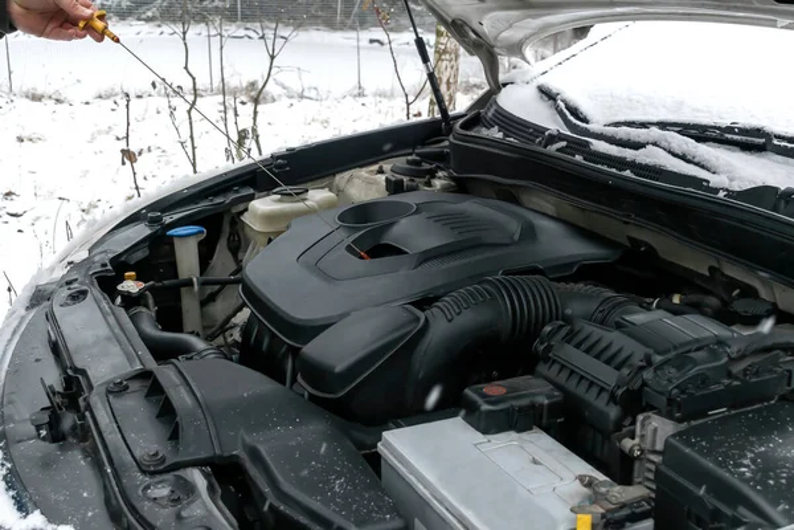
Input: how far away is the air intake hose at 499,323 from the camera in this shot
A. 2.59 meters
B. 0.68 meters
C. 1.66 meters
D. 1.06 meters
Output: C
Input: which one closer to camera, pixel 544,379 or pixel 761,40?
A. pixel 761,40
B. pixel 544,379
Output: B
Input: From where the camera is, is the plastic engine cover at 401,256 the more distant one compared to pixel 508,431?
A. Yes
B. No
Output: A
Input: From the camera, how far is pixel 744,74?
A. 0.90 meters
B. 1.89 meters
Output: B
